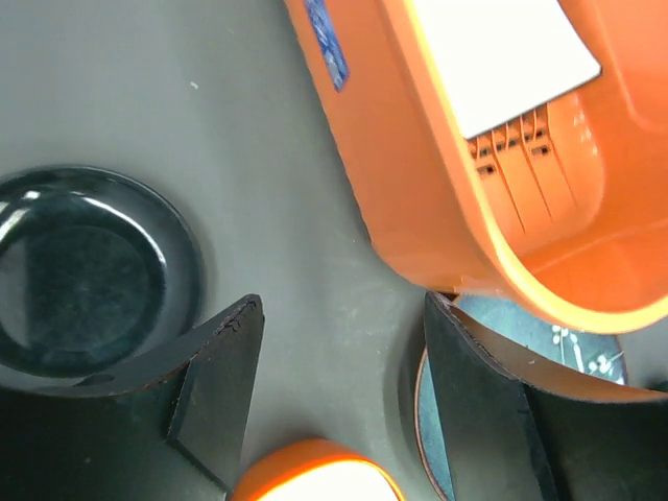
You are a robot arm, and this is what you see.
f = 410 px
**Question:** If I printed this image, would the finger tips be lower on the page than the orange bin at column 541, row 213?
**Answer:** Yes.

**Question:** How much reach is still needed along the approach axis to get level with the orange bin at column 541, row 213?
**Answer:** 16.9cm.

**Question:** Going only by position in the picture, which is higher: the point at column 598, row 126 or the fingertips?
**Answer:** The point at column 598, row 126.

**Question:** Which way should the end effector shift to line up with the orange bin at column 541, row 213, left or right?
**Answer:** Right.

